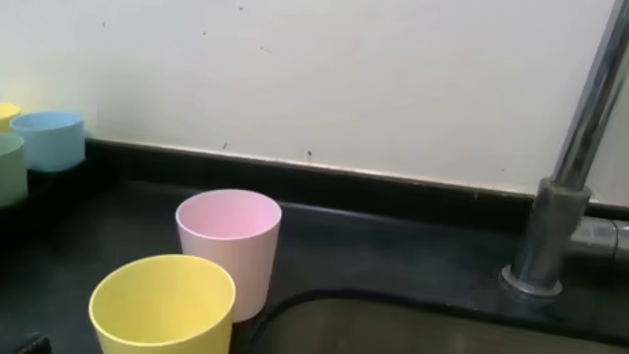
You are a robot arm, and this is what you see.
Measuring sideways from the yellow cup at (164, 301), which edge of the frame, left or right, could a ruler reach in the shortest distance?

left

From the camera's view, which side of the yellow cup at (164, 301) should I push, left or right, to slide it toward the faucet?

left

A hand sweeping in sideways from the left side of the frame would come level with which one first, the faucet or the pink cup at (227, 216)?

the pink cup

